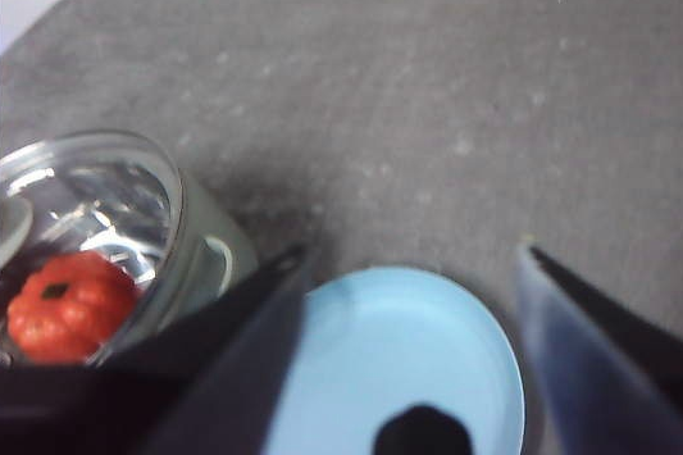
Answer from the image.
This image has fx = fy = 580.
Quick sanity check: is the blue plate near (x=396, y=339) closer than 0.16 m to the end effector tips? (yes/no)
no
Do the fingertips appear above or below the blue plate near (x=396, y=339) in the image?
above
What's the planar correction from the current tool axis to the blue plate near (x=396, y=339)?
left 0.012 m; down 0.211 m
